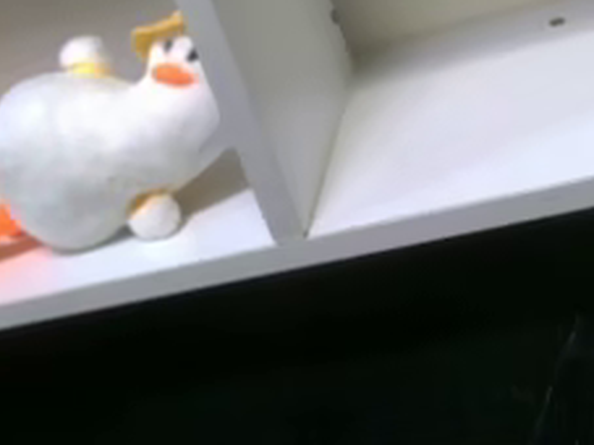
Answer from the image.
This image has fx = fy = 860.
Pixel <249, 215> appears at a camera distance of 13.9 in.
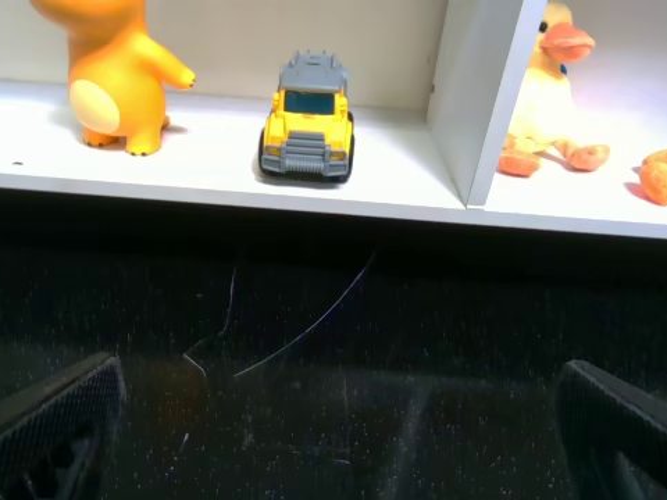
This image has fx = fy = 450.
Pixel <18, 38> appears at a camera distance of 16.6 in.
